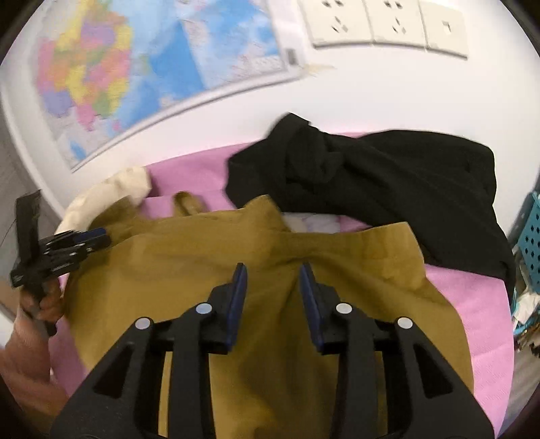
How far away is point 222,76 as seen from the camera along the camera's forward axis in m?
0.273

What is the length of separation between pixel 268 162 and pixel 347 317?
217 mm

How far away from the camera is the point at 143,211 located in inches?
14.48

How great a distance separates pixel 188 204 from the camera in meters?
0.288

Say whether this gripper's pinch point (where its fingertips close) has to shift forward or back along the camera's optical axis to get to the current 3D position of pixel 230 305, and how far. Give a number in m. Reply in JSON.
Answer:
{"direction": "back", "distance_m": 0.047}

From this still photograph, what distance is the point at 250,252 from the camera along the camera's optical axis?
194mm

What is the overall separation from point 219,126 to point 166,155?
0.532 ft

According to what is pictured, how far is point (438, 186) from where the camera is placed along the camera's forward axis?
174mm

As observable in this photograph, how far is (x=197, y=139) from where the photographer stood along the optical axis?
375 mm

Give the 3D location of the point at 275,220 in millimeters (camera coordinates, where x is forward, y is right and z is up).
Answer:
(221, 5, 0)

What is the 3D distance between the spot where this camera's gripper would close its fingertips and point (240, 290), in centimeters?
3.7

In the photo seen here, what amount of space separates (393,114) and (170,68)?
0.383 m

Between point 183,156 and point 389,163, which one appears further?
point 183,156

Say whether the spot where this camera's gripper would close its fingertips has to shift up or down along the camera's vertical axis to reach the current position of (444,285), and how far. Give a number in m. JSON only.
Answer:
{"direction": "down", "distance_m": 0.027}

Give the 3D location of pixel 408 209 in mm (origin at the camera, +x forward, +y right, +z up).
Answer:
(173, 135, 10)

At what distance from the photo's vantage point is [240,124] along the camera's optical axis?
0.339 m

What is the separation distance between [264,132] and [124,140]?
1.198ft

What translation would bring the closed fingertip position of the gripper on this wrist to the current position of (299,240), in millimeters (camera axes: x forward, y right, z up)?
(59, 25, 18)

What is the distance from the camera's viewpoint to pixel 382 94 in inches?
9.51

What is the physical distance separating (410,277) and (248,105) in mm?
328

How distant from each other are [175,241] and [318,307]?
191 mm

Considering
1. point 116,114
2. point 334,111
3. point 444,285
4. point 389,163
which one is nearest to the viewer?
point 444,285

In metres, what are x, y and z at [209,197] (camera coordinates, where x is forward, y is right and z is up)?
(0.326, -0.099, 0.036)

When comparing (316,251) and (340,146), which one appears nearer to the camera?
(316,251)

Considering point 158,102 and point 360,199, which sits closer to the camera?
point 360,199

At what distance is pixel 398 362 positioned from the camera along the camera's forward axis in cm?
4.9

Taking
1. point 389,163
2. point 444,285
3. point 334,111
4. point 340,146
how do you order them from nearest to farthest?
point 444,285 → point 389,163 → point 340,146 → point 334,111
